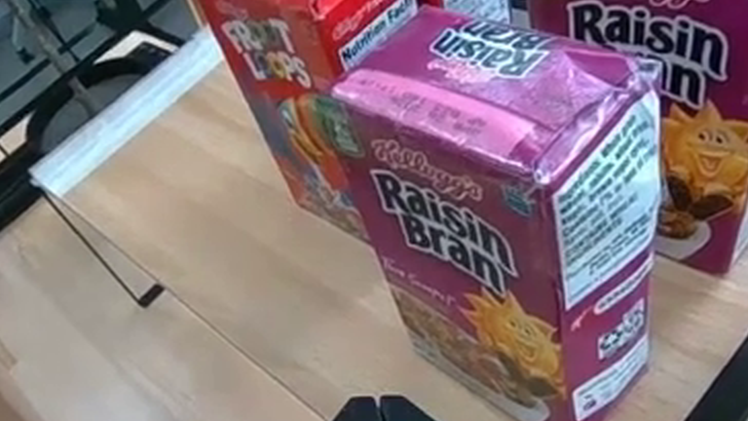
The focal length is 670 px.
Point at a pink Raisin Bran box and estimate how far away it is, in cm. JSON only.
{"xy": [498, 146], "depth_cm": 13.6}
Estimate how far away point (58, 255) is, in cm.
61.9
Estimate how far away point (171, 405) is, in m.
0.475
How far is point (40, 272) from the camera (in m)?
0.612
